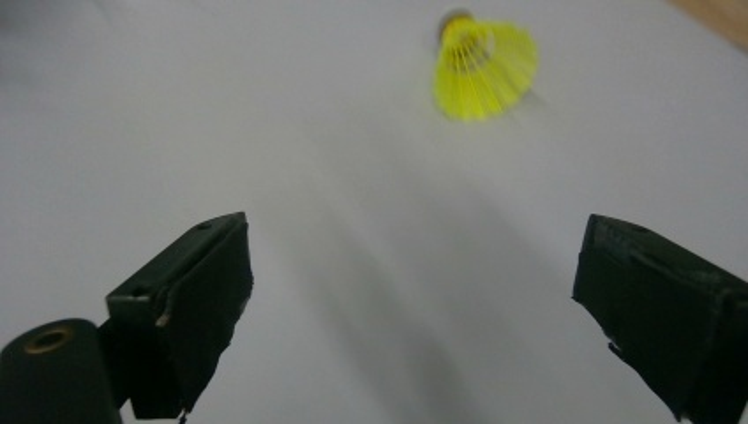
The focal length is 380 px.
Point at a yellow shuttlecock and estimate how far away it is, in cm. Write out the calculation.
Position in the image: (487, 66)
Edge pixels: (438, 62), (533, 73)
Span in the image = √((533 - 438)² + (73 - 62)²) = 96 px
Actual span ≈ 6.1 cm
Distance = focal length × actual span / span in the image = 380 × 6.1 / 96 = 24.1 cm
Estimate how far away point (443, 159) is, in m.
0.24
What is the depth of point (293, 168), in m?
0.24
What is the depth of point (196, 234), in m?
0.08
